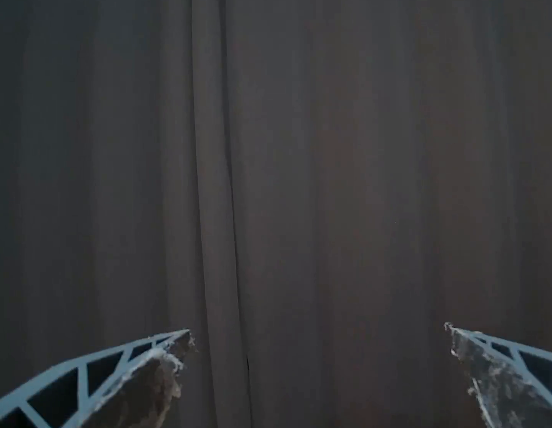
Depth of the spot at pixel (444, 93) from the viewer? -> Roughly 78.8 centimetres.
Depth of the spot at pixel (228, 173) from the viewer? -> Roughly 84.3 centimetres.
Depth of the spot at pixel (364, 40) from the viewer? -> Roughly 82.4 centimetres.
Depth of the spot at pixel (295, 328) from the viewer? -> Roughly 80.5 centimetres.
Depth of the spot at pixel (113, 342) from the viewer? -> Roughly 84.2 centimetres.
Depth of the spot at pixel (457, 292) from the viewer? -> Roughly 76.6 centimetres.
